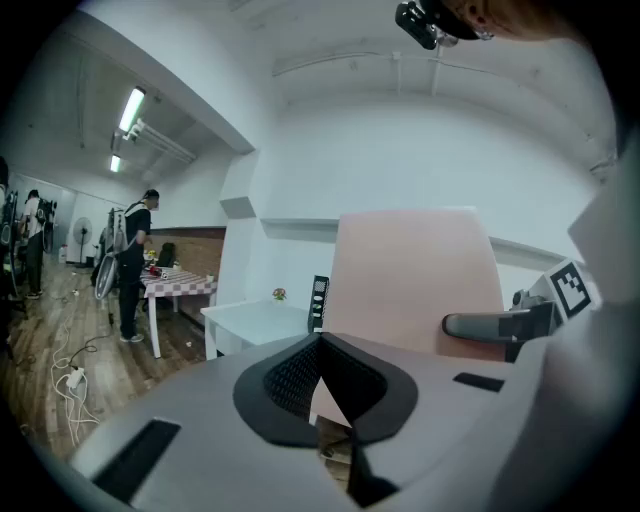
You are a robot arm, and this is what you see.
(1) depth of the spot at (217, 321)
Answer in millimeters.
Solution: 671 mm
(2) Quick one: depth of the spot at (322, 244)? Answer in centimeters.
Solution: 125.2 cm
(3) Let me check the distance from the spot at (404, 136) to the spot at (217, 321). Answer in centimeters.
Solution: 187.6 cm
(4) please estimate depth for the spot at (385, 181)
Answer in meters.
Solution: 0.988 m
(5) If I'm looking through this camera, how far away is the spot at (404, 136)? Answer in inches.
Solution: 38.4 in
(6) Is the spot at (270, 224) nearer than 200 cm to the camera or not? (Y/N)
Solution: Y
